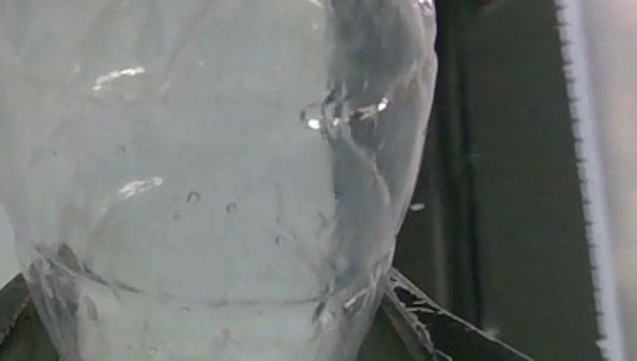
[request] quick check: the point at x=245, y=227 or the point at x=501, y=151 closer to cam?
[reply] point at x=245, y=227
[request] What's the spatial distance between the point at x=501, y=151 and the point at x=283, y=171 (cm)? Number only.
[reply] 31.8
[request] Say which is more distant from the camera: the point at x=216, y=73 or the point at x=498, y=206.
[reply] point at x=498, y=206
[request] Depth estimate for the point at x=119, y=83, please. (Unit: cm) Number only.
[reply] 8.6
